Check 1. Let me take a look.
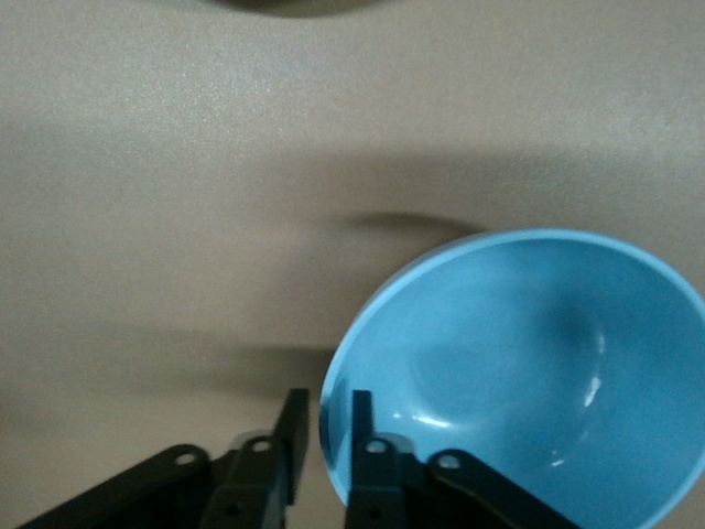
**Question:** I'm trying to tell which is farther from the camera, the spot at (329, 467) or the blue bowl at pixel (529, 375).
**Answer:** The blue bowl at pixel (529, 375) is the more distant one.

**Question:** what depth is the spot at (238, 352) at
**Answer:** It's about 0.194 m away.

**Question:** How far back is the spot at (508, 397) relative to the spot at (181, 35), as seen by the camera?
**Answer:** by 0.039 m

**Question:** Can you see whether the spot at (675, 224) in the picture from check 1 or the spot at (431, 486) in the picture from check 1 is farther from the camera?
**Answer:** The spot at (675, 224) in the picture from check 1 is further.

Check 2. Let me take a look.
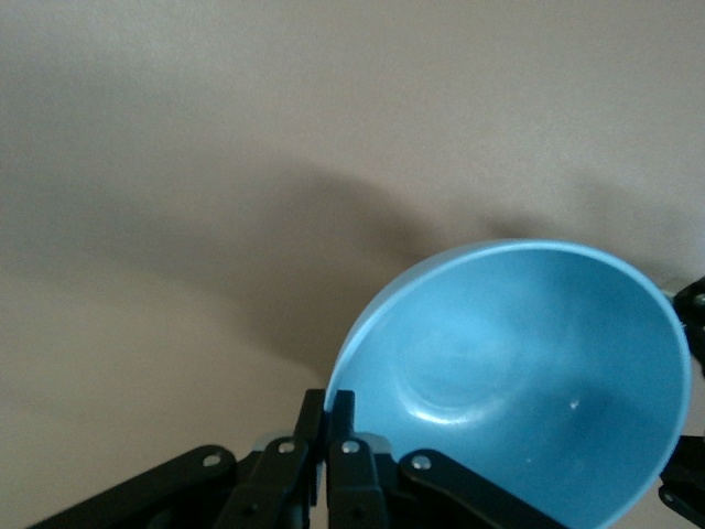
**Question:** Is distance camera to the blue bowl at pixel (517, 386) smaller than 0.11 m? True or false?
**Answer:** false

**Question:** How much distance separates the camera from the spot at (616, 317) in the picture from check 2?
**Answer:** Roughly 0.162 m.

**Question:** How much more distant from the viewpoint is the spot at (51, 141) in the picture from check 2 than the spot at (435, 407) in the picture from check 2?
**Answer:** The gap is 0.062 m.

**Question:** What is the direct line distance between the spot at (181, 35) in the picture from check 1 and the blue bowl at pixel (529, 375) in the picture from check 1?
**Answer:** They're about 0.201 m apart.

